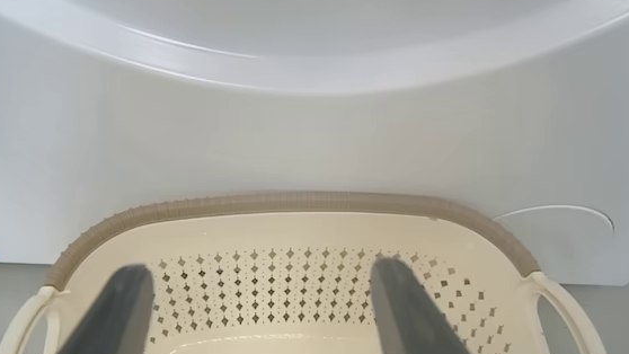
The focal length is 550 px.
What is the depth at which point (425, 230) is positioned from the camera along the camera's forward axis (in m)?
0.363

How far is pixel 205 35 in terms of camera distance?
0.274 metres

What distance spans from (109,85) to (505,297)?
0.259m

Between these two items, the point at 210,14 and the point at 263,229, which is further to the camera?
the point at 263,229

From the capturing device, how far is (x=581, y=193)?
36.3 cm

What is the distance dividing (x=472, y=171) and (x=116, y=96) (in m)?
0.210

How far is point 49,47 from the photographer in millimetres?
257

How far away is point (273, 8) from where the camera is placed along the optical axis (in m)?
0.265

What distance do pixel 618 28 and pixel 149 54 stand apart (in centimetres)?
21.9

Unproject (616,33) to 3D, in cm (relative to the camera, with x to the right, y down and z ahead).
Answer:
(13.6, -6.5, 26.0)

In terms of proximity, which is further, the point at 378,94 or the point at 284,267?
the point at 284,267

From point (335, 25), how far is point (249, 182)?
118 mm

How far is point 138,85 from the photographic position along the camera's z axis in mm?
278

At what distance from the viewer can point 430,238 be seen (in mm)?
367

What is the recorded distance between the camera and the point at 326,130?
31.0 cm

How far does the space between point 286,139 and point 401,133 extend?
0.210ft

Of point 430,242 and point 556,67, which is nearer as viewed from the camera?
point 556,67

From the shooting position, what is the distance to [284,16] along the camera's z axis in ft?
0.880

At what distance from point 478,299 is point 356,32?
194 millimetres

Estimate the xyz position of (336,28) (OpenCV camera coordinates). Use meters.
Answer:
(0.010, -0.072, 0.274)

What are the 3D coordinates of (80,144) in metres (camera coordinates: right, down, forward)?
(-0.136, -0.018, 0.314)
